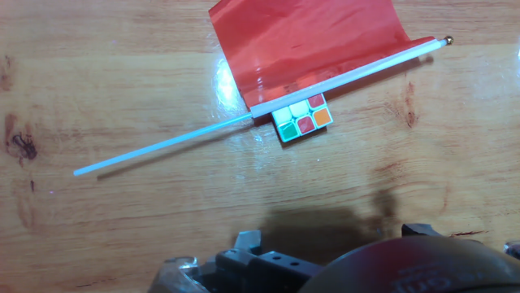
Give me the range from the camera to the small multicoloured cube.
It's 0.369 metres away.
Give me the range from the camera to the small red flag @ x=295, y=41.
It's 0.417 metres away.
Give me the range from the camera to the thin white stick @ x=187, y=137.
It's 0.366 metres away.
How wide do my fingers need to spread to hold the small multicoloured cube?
Approximately 0.032 metres.
